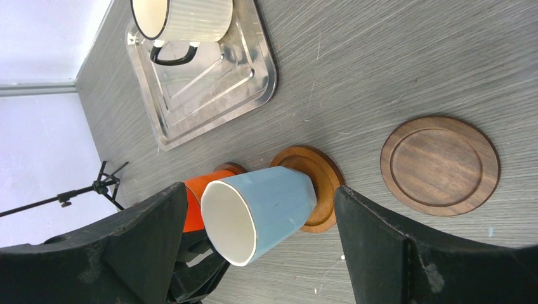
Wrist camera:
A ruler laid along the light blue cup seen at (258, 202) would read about 12.2 centimeters.
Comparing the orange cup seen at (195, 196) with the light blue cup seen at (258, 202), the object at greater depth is the orange cup.
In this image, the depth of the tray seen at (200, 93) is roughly 44.3 centimeters.
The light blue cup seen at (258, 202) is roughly 7.5 centimeters across.
